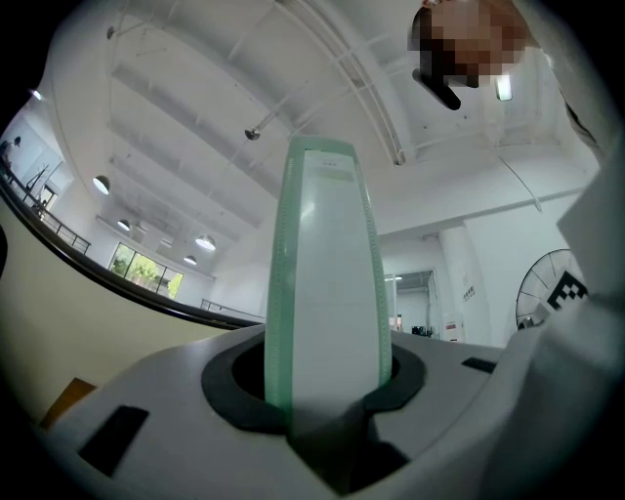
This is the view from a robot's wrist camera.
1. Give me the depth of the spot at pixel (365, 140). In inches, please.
about 76.3 inches
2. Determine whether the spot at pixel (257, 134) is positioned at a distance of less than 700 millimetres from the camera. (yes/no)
no
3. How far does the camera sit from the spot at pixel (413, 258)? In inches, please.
about 120.2 inches
